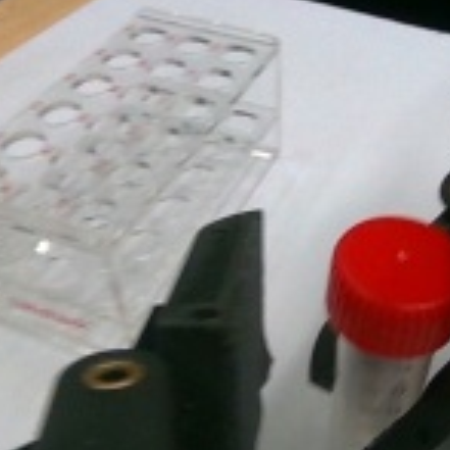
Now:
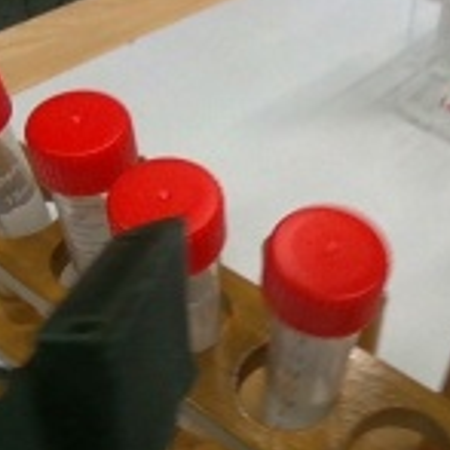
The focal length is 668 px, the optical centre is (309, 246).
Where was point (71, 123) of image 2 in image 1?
out of view
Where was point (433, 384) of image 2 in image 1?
out of view
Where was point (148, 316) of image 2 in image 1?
on the gripper
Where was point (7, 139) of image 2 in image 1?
out of view
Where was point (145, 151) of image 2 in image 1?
out of view
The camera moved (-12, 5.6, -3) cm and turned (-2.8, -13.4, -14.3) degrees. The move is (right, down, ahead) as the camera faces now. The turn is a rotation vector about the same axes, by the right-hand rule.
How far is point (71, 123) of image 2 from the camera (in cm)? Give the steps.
Match in image 1: out of view, so can't triangulate
Depth ≈ 13.1 cm
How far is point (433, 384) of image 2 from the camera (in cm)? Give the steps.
Match in image 1: out of view, so can't triangulate
Depth ≈ 24.4 cm
